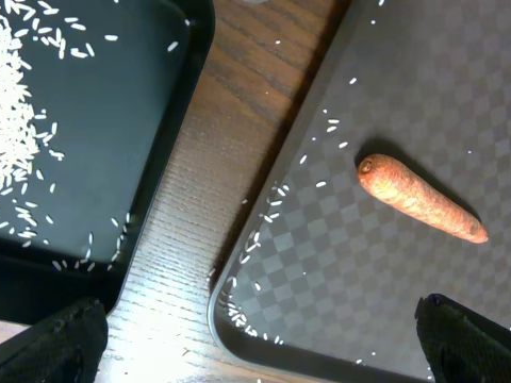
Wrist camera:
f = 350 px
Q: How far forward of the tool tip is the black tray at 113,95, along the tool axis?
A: 12.0 cm
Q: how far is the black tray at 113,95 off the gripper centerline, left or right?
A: 7.8 cm to the left
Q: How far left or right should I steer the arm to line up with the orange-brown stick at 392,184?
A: 8.2 cm to the right
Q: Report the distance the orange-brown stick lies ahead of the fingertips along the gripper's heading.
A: 12.2 cm
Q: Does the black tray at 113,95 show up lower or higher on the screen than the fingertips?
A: higher
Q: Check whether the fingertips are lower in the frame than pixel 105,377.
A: no
